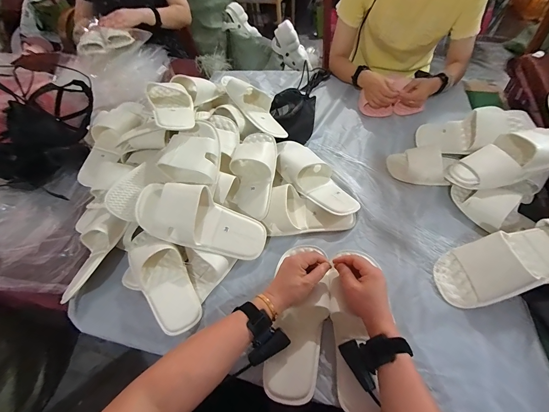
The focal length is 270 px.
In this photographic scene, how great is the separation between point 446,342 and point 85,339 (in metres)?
1.300

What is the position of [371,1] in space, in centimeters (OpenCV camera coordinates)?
(30.6, -64.3, 85.3)

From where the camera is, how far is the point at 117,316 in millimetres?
571

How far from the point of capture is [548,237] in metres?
0.487

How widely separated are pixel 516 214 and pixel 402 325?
363 mm

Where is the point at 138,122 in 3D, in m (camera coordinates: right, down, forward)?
(-0.365, -0.223, 0.729)

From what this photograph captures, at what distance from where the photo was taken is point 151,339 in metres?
0.553

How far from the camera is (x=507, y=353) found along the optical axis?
45.5cm

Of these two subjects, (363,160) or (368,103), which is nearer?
(363,160)

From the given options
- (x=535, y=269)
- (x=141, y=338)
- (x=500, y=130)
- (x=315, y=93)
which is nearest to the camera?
(x=535, y=269)

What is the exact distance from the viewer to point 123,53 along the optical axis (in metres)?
0.995

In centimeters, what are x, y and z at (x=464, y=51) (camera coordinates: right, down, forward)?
(60.5, -49.2, 86.3)

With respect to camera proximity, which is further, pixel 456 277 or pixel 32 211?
pixel 32 211

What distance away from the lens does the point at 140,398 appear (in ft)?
1.091

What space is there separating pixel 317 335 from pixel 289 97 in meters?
0.676

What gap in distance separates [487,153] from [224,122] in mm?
618

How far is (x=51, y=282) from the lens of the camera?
23.43 inches

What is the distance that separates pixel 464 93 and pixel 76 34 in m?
1.417

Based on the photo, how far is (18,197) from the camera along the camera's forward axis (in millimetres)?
722

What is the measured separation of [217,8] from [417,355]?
2.410 m

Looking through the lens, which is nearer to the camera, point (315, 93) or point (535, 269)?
point (535, 269)

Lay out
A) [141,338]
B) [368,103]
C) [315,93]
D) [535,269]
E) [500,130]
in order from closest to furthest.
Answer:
[535,269], [141,338], [500,130], [368,103], [315,93]

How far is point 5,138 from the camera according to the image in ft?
2.630
